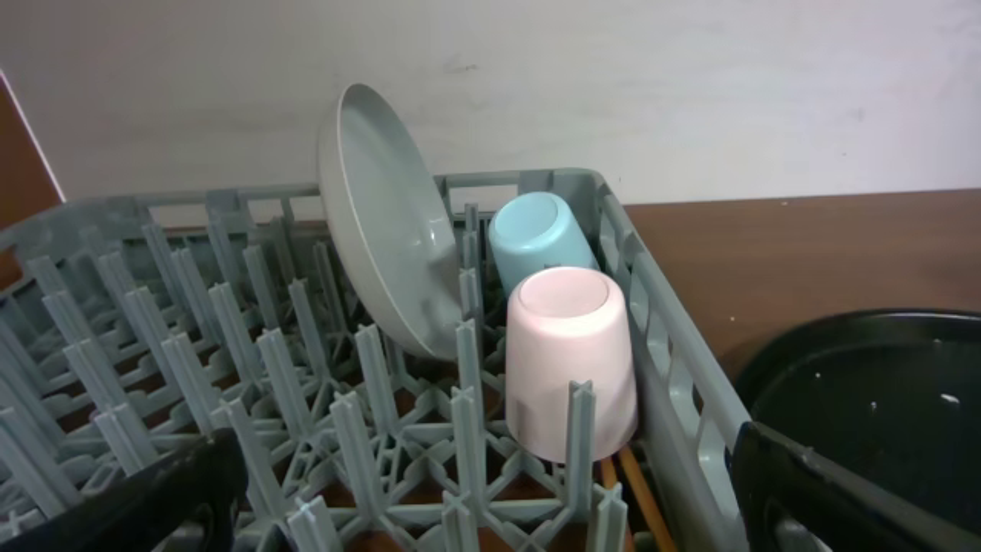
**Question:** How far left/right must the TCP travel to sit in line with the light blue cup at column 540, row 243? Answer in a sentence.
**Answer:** The TCP must translate sideways to align with the light blue cup at column 540, row 243, by 3.1 centimeters right.

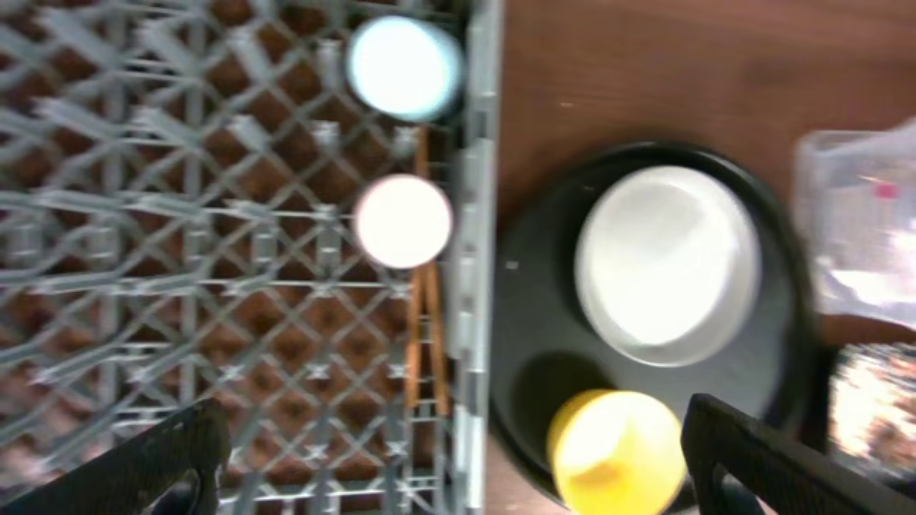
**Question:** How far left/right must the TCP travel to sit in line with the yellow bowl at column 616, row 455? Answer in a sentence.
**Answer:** The TCP must translate sideways to align with the yellow bowl at column 616, row 455, by 14.5 centimeters right.

